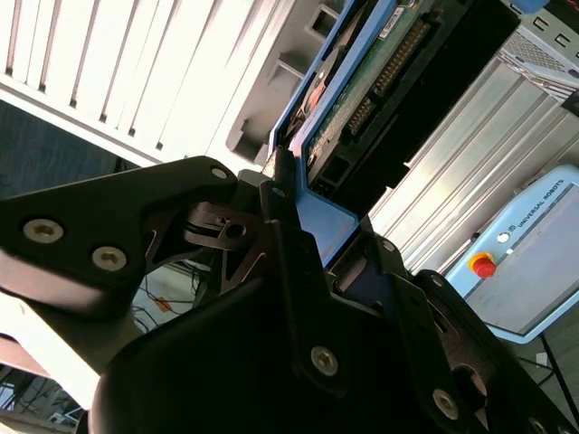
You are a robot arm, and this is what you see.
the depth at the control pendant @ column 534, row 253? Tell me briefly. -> About 52.8 centimetres.
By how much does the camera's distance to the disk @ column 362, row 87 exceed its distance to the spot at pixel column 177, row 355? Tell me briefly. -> Around 6.6 centimetres, I think.
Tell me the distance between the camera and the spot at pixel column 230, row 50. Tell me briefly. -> Depth: 42.6 centimetres.
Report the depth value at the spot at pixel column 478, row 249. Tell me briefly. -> Approximately 51.5 centimetres.
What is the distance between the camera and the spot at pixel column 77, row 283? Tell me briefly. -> Roughly 6.3 centimetres from the viewpoint.
